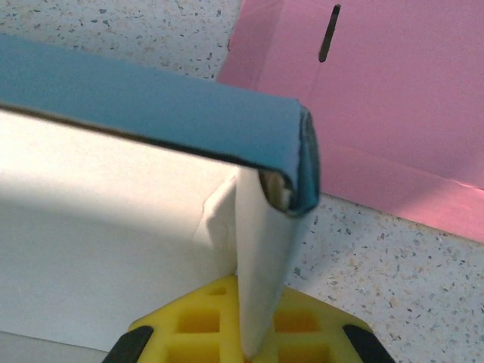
Test item: indicate whether the pink sheet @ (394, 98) is located left or right of the gripper.
Answer:
right
how far ahead along the gripper direction is the pink sheet
(in centimeters) Number only.
Answer:
10
Tell me whether the hand should shift up or down, as the wrist camera sees it, to point at the pink sheet.
Answer:
up
